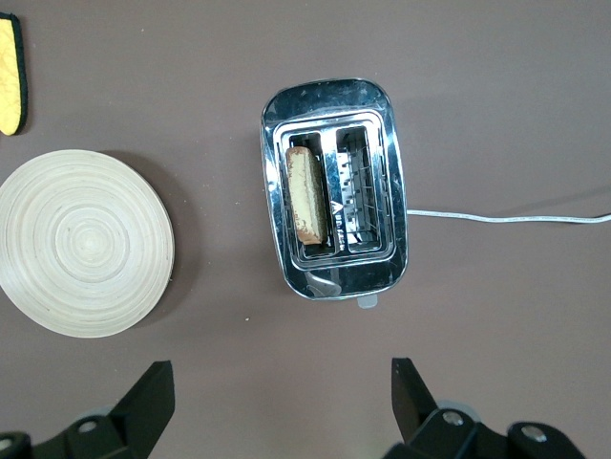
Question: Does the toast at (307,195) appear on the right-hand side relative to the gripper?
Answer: yes

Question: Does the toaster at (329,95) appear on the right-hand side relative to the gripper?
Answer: yes

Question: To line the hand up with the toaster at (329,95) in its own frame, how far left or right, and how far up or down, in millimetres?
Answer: right: 37 mm, up: 179 mm

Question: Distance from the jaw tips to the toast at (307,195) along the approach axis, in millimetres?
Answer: 231 mm

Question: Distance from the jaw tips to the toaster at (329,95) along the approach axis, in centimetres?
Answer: 26.1 cm

